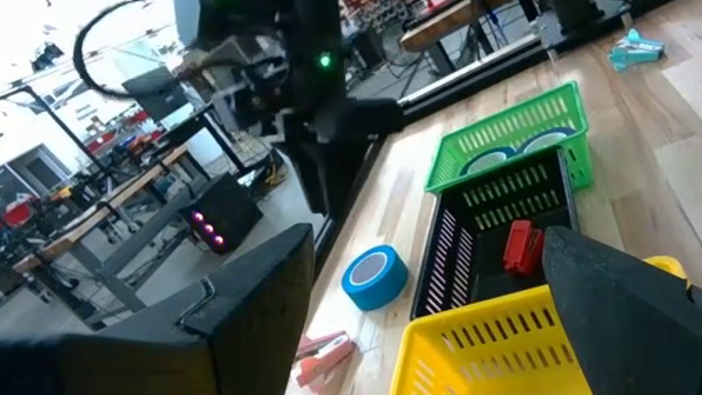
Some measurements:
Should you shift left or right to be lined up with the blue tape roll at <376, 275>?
left

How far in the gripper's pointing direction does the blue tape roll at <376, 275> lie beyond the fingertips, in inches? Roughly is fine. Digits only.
10

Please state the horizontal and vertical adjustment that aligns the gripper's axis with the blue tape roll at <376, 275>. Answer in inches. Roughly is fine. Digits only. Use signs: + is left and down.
[1, 7]

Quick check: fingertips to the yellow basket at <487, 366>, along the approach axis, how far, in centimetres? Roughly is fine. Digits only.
12

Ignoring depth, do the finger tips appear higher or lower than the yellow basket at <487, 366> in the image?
higher

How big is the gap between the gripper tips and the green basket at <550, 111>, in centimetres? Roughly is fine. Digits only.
39

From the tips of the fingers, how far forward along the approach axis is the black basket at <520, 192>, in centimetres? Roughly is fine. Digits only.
26

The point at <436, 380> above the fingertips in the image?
no

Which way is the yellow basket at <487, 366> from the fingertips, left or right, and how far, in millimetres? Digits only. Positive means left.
-47

